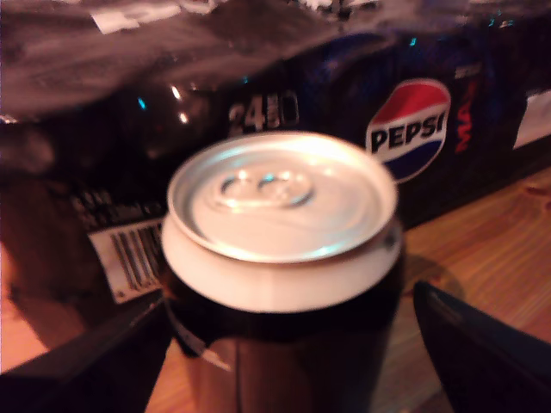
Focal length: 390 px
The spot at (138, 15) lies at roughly 0.23 meters from the camera.
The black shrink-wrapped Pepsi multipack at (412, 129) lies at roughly 0.21 meters from the camera.
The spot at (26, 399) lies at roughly 0.07 meters from the camera.
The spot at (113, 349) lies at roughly 0.09 meters from the camera.
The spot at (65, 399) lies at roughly 0.08 meters from the camera.
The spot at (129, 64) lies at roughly 0.15 meters from the camera.
